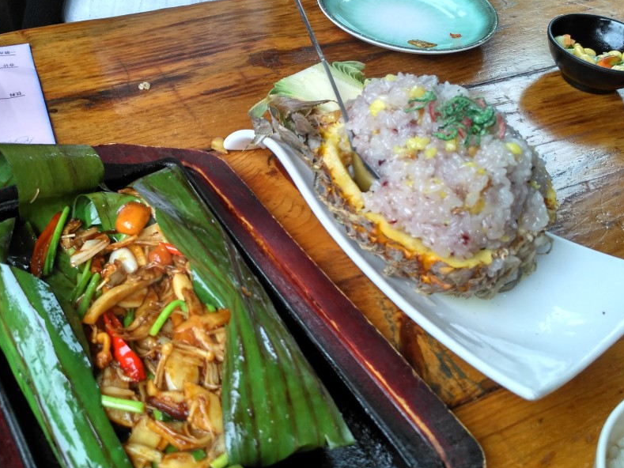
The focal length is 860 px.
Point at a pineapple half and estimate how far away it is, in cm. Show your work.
Pixel: (372, 224)
Opposite edges: (265, 98), (515, 283)
Apparent size = sqrt((515 - 265)^2 + (283 - 98)^2) = 311 px
Real size ≈ 19.6 cm
Depth = focal length * real size / apparent size = 860 * 19.6 / 311 = 54.2 cm
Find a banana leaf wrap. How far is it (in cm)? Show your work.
Pixel: (253, 337)
Opposite edges: (164, 169), (302, 448)
Apparent size = sqrt((302 - 164)^2 + (448 - 169)^2) = 311 px
Real size ≈ 16.9 cm
Depth = focal length * real size / apparent size = 860 * 16.9 / 311 = 46.7 cm
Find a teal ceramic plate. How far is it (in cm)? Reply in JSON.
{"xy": [406, 8], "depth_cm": 78.0}
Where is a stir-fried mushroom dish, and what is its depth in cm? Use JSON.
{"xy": [150, 341], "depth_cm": 49.1}
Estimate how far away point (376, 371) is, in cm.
48.8
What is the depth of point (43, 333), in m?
0.463
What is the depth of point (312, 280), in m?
0.530
